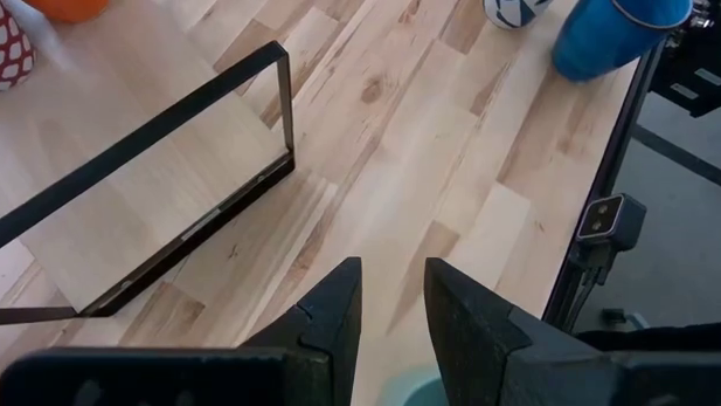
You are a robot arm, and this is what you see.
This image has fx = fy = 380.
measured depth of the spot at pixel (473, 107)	16.1 inches
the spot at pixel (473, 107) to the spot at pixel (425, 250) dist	6.6 inches
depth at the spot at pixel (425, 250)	14.1 inches
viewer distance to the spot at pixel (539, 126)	16.2 inches
